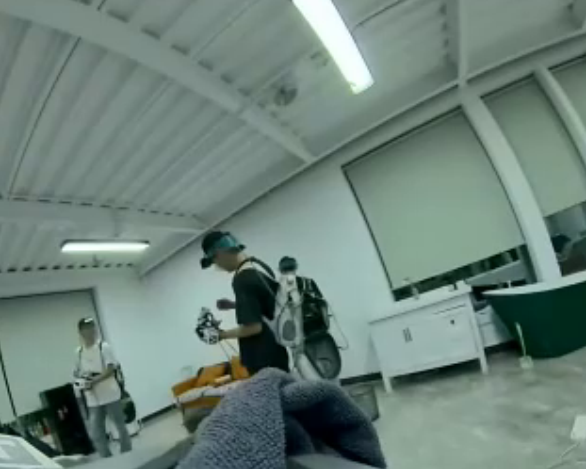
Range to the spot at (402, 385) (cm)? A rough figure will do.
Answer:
264 centimetres
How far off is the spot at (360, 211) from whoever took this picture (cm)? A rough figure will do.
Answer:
351 centimetres
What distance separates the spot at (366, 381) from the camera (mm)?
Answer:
3188 millimetres
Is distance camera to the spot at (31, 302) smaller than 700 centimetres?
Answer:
yes
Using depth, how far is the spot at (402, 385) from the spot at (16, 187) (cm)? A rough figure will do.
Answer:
422 centimetres
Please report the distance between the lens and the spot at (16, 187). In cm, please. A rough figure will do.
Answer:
188 centimetres
